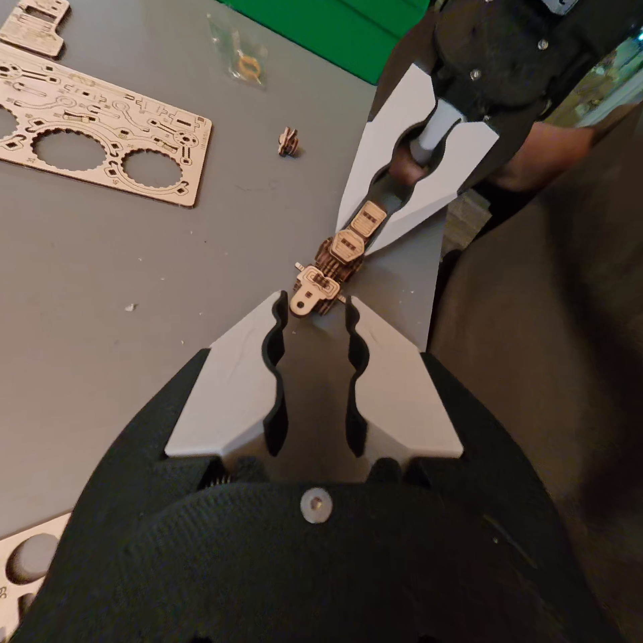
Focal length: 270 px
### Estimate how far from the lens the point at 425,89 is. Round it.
Roughly 16 centimetres

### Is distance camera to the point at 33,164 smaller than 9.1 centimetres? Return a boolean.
False

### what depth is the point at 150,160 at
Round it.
Roughly 18 centimetres

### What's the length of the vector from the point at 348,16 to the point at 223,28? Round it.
Roughly 14 centimetres

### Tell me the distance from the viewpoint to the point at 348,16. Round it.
Roughly 29 centimetres

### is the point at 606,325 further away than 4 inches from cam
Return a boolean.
True

